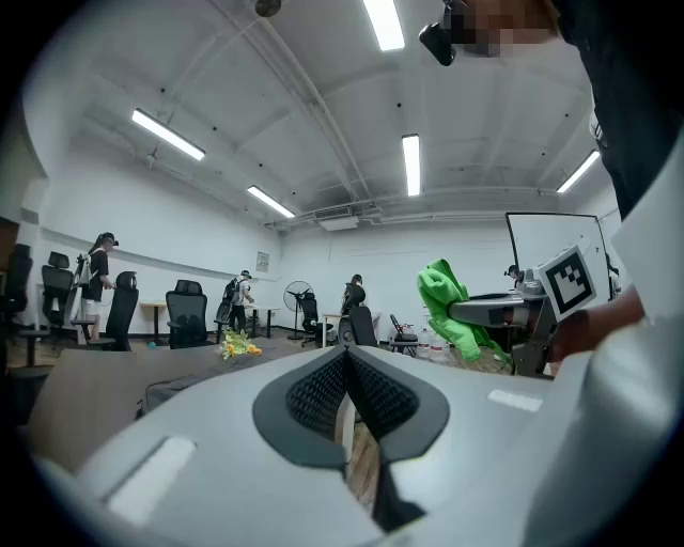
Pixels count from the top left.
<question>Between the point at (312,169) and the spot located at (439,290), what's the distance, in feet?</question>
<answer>10.6 ft</answer>
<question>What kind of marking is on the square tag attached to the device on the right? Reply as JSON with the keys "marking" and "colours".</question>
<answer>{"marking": "blocky square fiducial code", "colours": ["black", "white"]}</answer>
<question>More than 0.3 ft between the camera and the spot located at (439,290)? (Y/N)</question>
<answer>Y</answer>
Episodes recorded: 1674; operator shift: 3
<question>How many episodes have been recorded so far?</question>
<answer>So far, 1674 episodes have been recorded.</answer>
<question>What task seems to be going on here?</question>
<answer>Handling a cloth with hand-held grippers.</answer>
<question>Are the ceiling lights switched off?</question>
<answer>No, they're on.</answer>
